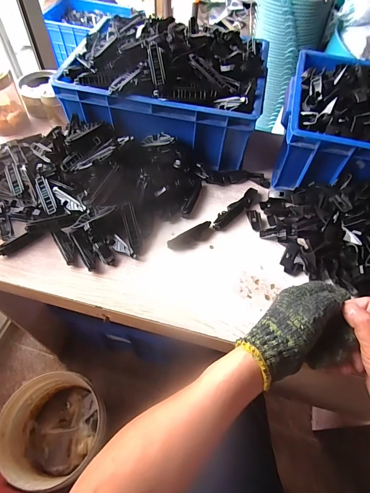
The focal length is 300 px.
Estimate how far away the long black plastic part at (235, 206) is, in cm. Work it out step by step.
Endpoints: (213, 228), (257, 191)
Physical size: about 9.8 cm
Size in pixels = sqrt((257 - 213)^2 + (228 - 191)^2) = 57 px
Distance = focal length * physical size / size in pixels = 300 * 9.8 / 57 = 51.6 cm
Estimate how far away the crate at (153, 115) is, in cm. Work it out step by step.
Endpoints: (50, 82), (256, 120)
Physical size: about 37.8 cm
Size in pixels = sqrt((256 - 50)^2 + (120 - 82)^2) = 209 px
Distance = focal length * physical size / size in pixels = 300 * 37.8 / 209 = 54.3 cm
